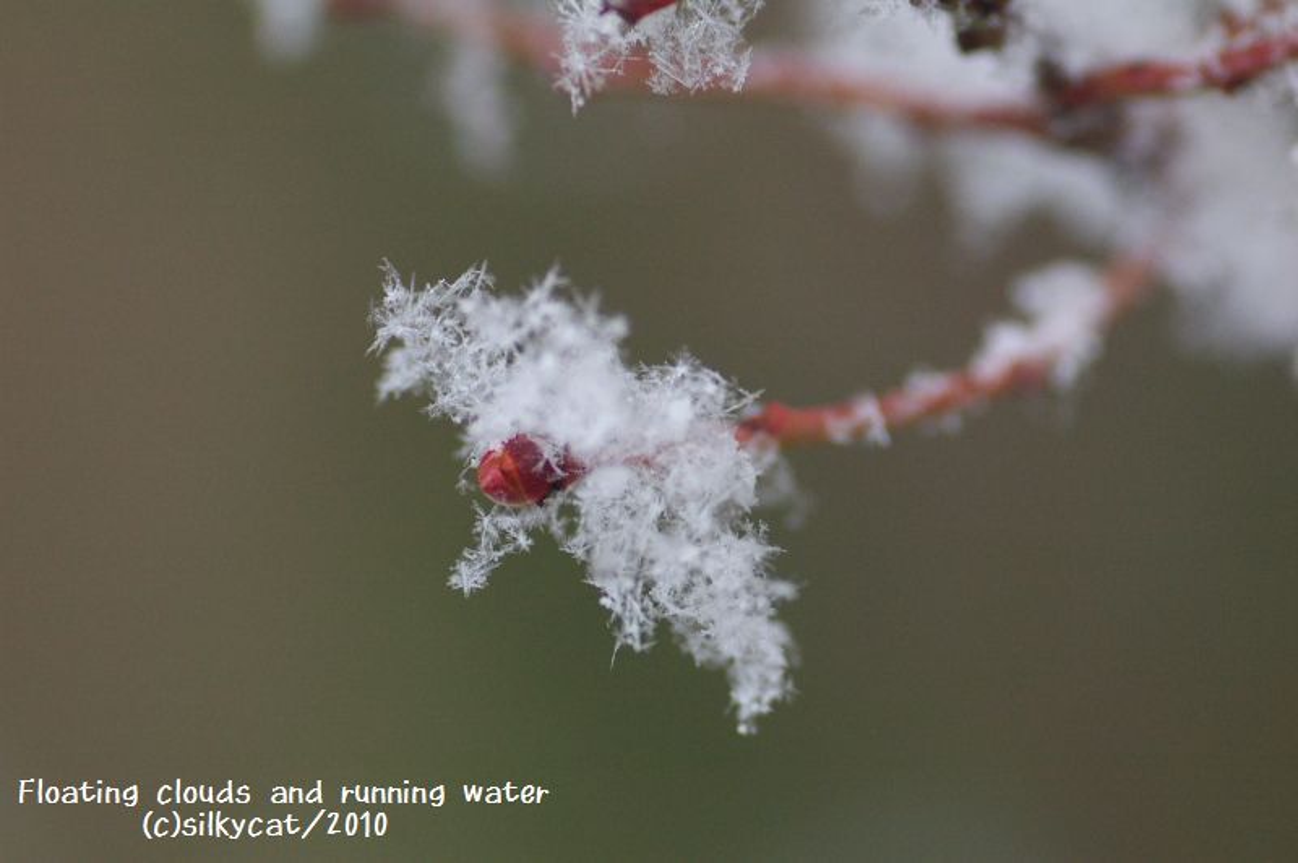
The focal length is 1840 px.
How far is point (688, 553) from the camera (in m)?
0.08
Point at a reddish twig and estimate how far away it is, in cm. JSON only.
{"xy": [935, 386], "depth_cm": 8.9}
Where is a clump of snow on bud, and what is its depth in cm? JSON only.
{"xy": [627, 459], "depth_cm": 7.6}
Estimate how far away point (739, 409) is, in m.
0.08
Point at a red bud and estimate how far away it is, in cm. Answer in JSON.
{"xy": [523, 472], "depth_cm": 7.4}
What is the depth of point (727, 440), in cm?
7.7
